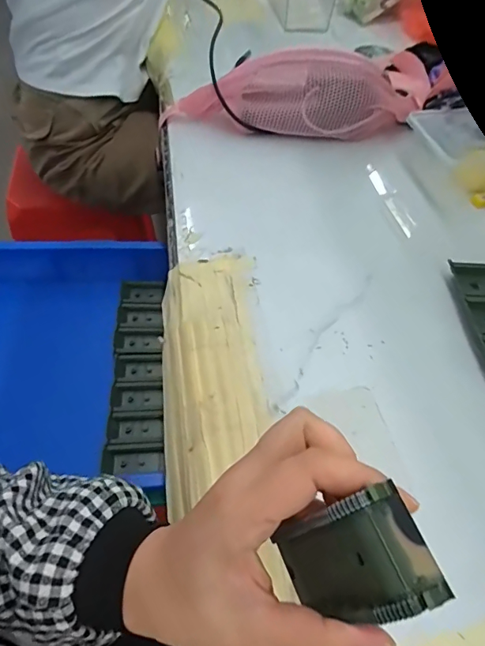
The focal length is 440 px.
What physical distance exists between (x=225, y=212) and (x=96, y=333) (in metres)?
0.39

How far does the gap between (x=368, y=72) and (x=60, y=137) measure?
50.6 centimetres

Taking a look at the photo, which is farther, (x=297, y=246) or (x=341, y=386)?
(x=297, y=246)

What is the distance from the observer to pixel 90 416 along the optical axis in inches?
31.42

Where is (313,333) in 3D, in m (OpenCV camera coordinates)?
(0.062, 0.009, 0.384)

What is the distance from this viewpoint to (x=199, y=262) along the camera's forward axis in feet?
1.41

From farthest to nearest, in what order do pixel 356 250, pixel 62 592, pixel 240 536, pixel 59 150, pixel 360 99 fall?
1. pixel 59 150
2. pixel 360 99
3. pixel 356 250
4. pixel 62 592
5. pixel 240 536

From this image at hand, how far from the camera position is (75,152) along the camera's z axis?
2.531ft

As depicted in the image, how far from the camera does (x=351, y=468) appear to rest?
183mm

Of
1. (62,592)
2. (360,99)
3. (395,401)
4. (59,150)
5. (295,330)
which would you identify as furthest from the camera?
(59,150)

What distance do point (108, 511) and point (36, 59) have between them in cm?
74.2

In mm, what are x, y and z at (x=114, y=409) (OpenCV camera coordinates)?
(-164, 111, 567)

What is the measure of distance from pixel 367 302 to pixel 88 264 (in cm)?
45.4

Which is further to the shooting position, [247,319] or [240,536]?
[247,319]

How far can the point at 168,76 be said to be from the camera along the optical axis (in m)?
0.67

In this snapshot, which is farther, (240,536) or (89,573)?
(89,573)

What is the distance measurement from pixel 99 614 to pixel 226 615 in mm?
80

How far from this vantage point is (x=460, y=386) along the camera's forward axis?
0.36 m

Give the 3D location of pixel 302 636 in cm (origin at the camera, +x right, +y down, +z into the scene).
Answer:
(2.4, 12.7, 17.9)

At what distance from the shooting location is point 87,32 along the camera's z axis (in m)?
0.69

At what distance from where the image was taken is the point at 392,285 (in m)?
0.42

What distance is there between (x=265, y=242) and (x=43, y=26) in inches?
21.32

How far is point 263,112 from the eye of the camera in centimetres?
54.9
